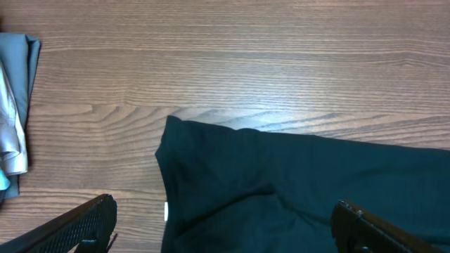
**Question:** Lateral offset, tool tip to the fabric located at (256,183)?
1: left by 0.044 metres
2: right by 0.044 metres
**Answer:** 2: right by 0.044 metres

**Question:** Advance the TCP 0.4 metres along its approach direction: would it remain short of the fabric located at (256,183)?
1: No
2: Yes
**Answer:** 1: No

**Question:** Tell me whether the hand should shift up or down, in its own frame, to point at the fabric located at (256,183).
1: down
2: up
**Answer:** 1: down

